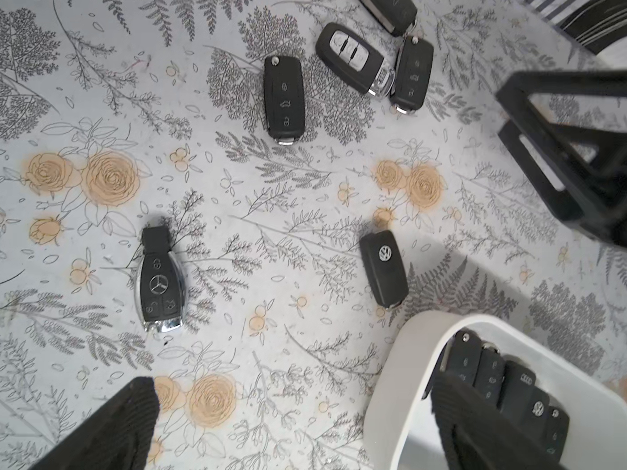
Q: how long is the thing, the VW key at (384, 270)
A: about 6.6 cm
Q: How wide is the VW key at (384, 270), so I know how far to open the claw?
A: about 3.5 cm
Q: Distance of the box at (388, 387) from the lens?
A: about 25.4 cm
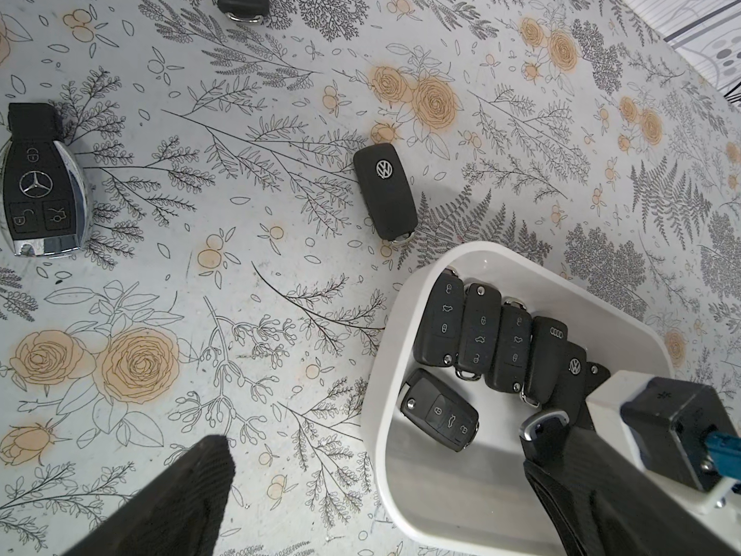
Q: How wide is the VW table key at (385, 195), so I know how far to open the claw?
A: about 3.6 cm
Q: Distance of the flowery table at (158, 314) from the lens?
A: about 20.4 cm
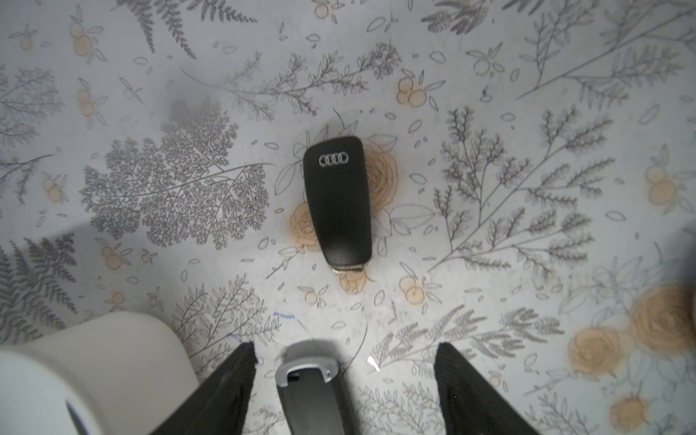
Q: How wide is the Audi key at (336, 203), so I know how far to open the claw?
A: about 3.3 cm
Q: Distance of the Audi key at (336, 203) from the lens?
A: about 12.9 cm
